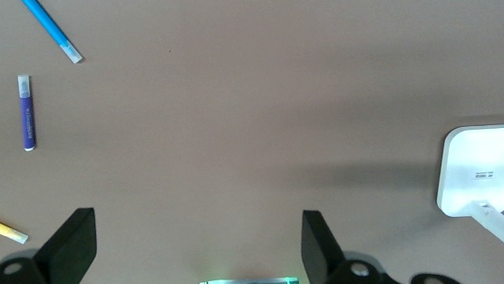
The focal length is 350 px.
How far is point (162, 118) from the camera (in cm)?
58.1
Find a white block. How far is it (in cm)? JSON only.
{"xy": [475, 171], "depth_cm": 59.0}
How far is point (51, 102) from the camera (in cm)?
57.5
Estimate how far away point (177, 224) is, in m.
0.640
